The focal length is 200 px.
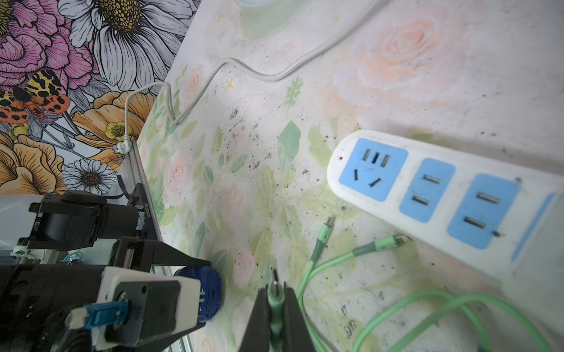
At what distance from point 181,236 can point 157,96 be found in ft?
1.317

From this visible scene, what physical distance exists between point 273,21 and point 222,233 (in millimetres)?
289

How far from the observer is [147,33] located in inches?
19.44

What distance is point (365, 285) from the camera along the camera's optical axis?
0.148m

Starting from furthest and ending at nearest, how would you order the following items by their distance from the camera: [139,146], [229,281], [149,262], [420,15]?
[139,146], [229,281], [149,262], [420,15]

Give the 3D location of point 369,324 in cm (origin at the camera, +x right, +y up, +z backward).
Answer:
(6.7, -9.4, -14.1)

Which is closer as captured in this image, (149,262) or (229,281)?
(149,262)

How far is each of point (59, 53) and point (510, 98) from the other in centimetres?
72.8

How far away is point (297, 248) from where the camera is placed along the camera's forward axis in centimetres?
18.8

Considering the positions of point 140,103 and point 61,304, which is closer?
point 61,304

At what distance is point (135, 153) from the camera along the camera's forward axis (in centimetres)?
54.9

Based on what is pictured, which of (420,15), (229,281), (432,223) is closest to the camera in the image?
(432,223)

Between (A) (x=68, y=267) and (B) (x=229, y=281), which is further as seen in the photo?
(B) (x=229, y=281)

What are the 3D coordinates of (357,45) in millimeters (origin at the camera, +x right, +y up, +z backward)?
(80, 127, -194)

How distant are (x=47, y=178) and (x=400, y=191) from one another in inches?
32.16

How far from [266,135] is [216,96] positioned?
0.158 meters

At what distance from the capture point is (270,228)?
0.212m

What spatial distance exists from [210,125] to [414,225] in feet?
1.020

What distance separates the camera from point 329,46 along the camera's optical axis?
0.696 ft

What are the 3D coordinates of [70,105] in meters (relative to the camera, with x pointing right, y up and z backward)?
(-0.508, 0.183, -0.488)

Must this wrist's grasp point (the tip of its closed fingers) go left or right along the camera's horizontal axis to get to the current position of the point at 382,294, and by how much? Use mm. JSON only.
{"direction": "right", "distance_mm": 75}

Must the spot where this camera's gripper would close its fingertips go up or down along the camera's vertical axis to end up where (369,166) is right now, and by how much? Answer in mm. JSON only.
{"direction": "up", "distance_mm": 62}

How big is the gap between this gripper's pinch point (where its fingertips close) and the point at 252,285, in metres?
0.129

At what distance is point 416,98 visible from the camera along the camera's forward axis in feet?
0.503

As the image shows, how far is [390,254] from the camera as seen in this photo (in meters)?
0.143

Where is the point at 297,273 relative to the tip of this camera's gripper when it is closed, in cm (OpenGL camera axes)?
(1.9, -2.7, -8.7)

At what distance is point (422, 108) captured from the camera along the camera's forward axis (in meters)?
0.150
